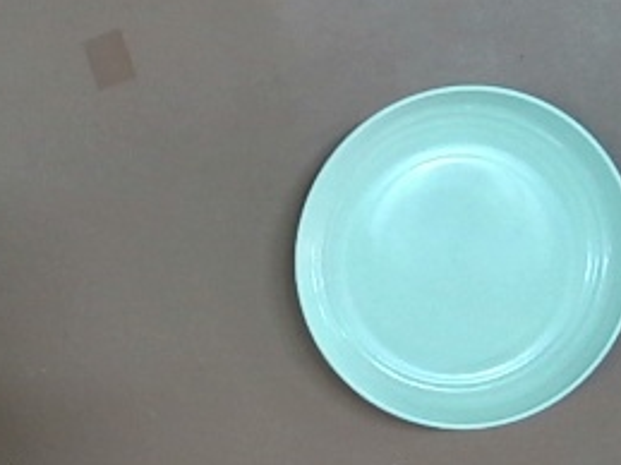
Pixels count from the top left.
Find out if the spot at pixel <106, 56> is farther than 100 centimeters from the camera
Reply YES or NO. NO.
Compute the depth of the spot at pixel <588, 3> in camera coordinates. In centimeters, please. Roughly 56.5 centimeters.
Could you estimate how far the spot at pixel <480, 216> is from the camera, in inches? Roughly 22.0 inches.
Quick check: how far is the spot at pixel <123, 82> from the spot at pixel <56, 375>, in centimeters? Roughly 18.0 centimeters.
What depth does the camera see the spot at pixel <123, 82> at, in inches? Roughly 21.6 inches.
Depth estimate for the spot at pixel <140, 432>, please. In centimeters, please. Roughly 55.6 centimeters.
